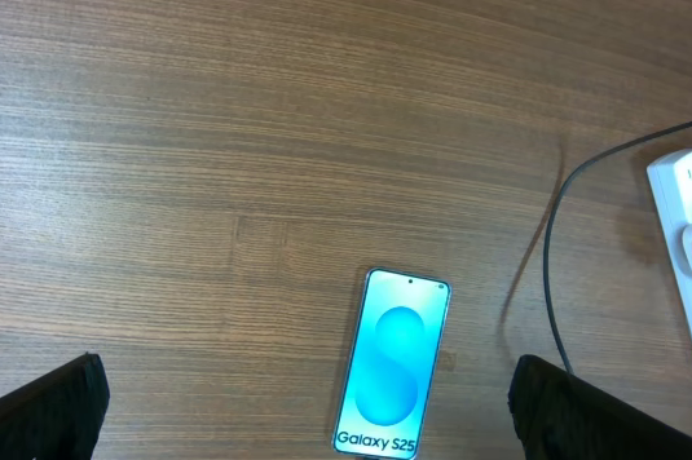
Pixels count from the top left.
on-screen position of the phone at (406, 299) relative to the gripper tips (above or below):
Above.
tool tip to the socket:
16.4 inches.
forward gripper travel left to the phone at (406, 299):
7.8 inches.
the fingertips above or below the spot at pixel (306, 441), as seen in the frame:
Above.
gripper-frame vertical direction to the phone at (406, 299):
Down.
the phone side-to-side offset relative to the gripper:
2.9 inches to the right.
